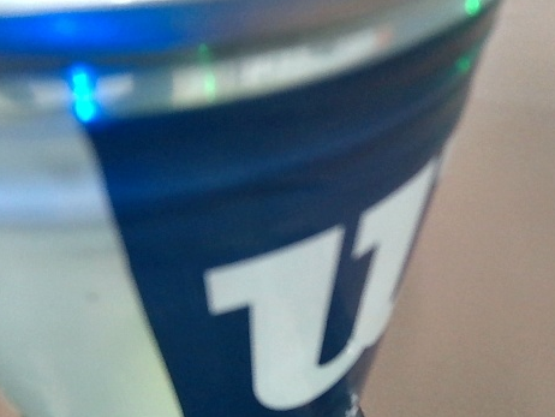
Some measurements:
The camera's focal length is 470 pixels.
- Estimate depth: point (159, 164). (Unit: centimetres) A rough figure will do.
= 7
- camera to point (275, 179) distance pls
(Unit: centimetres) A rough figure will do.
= 8
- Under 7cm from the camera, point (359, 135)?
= nope
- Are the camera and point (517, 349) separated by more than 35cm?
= nope
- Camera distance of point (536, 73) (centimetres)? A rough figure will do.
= 46
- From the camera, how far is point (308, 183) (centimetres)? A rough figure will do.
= 9
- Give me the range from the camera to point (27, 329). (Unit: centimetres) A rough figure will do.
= 7
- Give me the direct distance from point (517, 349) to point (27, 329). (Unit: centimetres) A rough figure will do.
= 24
